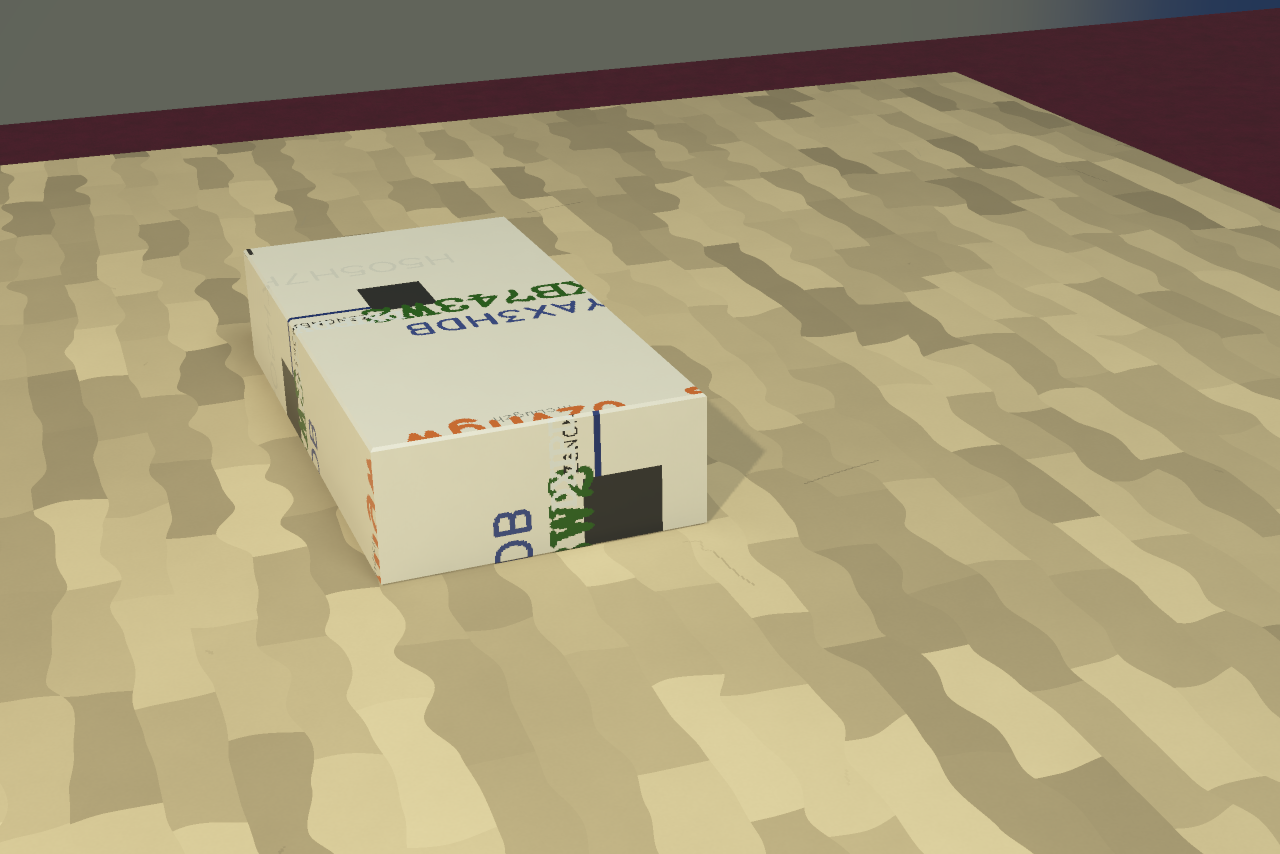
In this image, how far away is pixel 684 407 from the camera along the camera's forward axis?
0.465 m

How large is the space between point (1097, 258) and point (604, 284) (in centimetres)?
18.4

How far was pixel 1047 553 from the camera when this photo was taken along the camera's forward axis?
0.464 meters

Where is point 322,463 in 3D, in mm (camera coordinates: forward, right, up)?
(505, -88, -10)

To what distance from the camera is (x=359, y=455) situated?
0.452 meters

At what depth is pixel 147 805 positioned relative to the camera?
1.212 feet

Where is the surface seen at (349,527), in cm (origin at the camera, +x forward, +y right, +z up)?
(48.3, -7.7, -2.7)

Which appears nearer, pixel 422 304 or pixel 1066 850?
pixel 1066 850

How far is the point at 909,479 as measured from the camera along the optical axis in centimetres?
50.5

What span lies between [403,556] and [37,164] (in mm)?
455

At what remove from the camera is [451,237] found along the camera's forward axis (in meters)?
0.591

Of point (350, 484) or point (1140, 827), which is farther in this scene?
point (350, 484)

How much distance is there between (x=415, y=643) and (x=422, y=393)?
0.073 meters

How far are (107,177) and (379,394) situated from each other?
386 mm

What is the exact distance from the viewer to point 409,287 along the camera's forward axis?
546 mm

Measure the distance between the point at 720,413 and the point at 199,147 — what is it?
0.396m

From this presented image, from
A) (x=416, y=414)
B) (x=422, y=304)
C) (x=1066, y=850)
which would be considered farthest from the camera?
(x=422, y=304)

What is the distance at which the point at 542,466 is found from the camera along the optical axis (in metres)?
0.457

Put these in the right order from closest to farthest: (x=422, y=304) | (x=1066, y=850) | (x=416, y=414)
(x=1066, y=850)
(x=416, y=414)
(x=422, y=304)

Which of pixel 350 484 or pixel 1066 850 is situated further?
pixel 350 484

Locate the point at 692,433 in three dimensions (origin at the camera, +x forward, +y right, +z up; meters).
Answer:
(0.469, 0.013, -0.002)

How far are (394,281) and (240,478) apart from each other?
0.080 metres

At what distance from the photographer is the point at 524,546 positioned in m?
0.463
